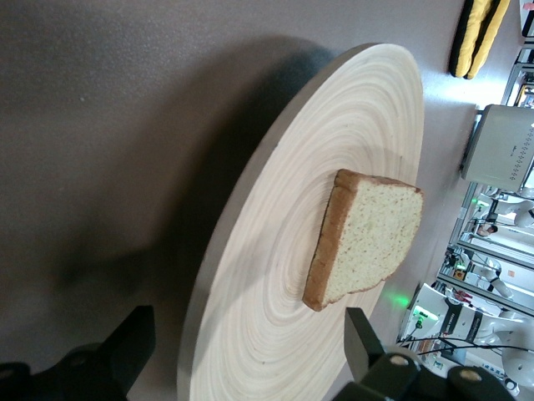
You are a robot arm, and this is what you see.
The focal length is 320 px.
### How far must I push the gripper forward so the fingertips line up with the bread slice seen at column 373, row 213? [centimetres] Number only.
12.0

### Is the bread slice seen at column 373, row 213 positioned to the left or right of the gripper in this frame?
right

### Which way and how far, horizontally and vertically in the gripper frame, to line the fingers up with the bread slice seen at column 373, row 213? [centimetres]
10.0 to the right, 4.4 up

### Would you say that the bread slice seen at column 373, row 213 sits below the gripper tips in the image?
no

